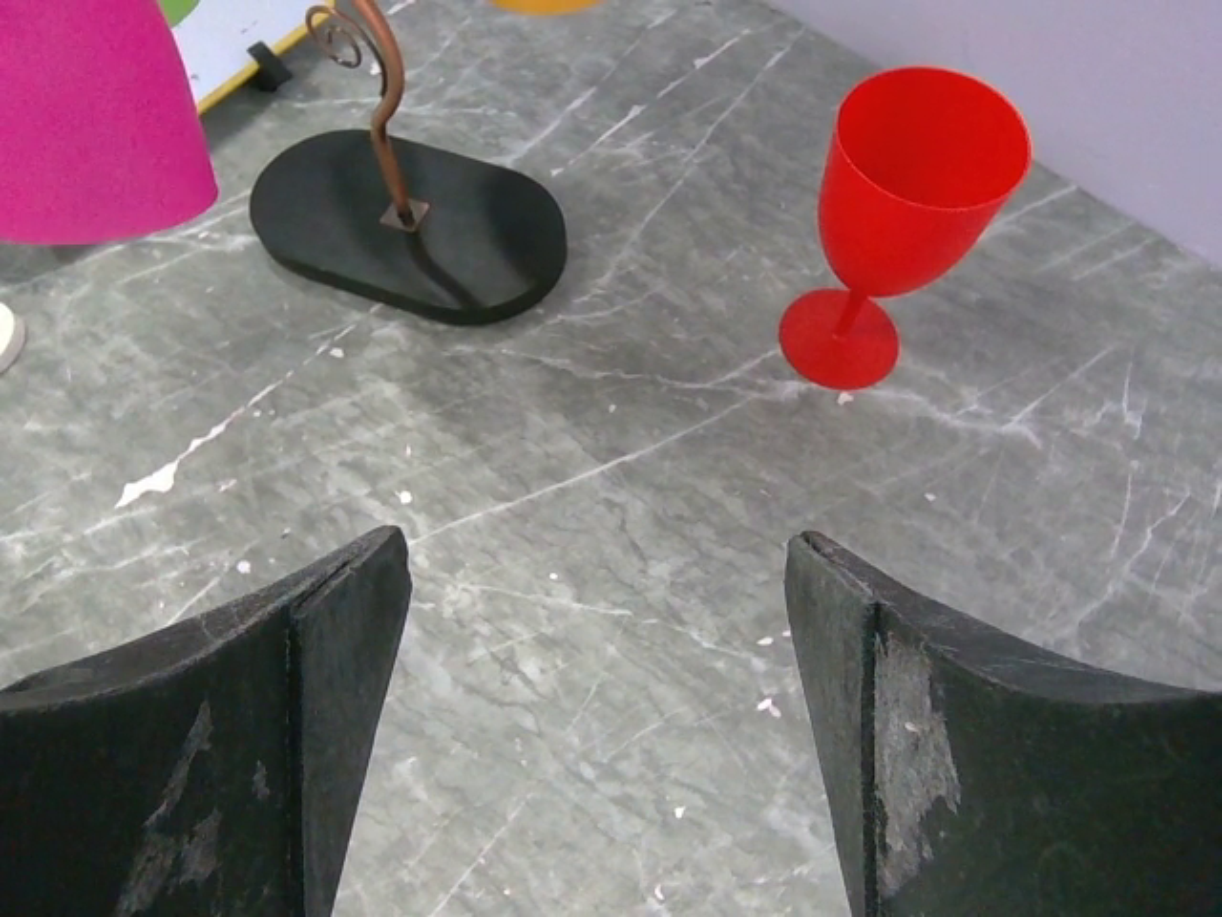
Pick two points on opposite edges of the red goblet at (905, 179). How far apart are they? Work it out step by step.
Real size ≈ 18.2 cm
Edge pixels: (785, 354), (975, 78)
Apparent size = √((975 − 785)² + (354 − 78)²) = 335 px
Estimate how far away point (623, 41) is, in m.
0.591
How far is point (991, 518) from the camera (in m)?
0.424
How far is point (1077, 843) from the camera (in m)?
0.061
